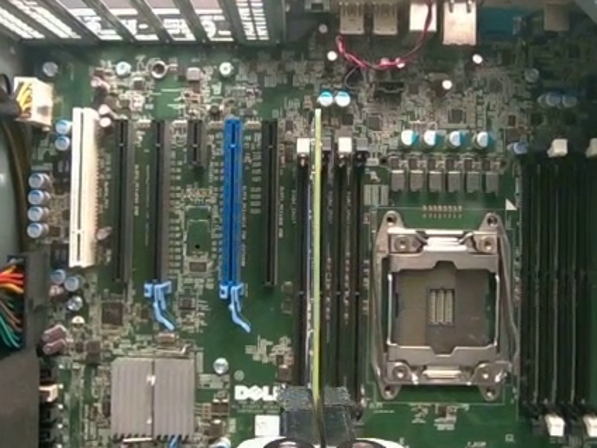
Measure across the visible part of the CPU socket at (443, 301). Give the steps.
Physical span ≈ 8.4 cm
Endpoints: (442, 384), (444, 229)
Span in the image = √((444 − 442)² + (384 − 229)²) = 155 px
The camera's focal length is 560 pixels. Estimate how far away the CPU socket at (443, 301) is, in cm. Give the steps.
Distance = focal length × physical span ÷ span in the image = 560 × 8.4 ÷ 155 = 30.3 cm
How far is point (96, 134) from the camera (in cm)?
30.8
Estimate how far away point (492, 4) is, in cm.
29.2
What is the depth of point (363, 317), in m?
0.305
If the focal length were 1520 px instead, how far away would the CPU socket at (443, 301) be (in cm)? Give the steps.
Distance = focal length × physical span ÷ span in the image = 1520 × 8.4 ÷ 155 = 82.4 cm
